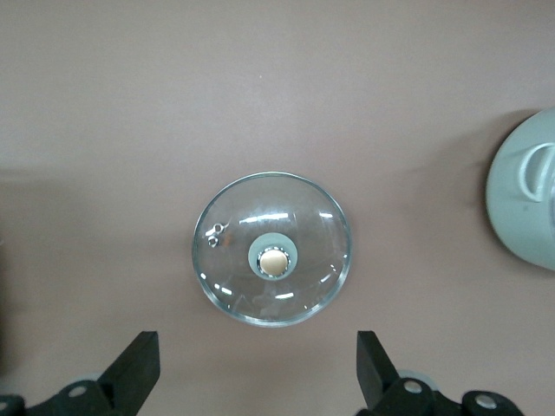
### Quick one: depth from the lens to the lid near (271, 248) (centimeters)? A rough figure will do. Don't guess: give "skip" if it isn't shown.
about 45 cm

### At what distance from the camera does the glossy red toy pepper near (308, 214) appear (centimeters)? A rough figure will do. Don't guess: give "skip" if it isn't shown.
skip

